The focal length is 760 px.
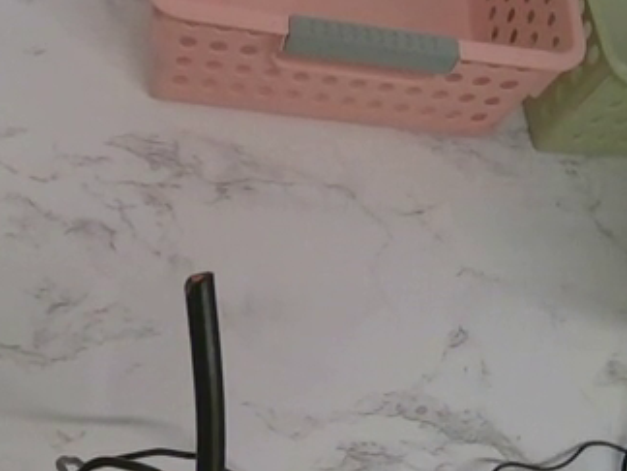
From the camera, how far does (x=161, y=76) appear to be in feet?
1.249

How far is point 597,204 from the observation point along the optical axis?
45.3 centimetres

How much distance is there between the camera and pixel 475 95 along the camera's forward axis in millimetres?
406

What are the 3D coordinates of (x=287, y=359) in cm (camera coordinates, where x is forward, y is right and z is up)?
(35.9, -1.3, -5.9)

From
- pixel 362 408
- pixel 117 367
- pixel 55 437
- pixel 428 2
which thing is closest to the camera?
pixel 55 437

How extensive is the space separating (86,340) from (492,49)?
0.752 feet

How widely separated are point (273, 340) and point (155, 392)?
0.063 m

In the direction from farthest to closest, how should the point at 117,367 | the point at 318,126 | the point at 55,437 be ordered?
the point at 318,126 → the point at 117,367 → the point at 55,437

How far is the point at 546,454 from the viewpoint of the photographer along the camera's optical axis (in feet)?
1.230

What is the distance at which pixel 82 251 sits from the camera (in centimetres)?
35.2

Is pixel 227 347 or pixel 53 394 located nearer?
pixel 53 394

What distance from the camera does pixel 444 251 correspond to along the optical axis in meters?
0.410

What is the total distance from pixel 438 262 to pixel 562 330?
2.85 inches

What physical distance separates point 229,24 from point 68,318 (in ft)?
0.493

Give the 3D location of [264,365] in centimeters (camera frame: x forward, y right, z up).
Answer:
(35.4, -2.4, -6.1)

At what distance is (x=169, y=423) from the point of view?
0.328m

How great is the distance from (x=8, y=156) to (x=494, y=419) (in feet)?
0.892

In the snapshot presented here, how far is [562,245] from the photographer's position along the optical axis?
0.433 meters

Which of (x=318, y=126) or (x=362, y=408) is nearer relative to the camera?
(x=362, y=408)

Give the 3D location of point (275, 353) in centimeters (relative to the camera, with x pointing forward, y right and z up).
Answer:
(35.8, -1.8, -5.6)

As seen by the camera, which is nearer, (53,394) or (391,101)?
(53,394)

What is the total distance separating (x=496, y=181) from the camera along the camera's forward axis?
440mm

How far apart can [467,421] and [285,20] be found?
205 millimetres
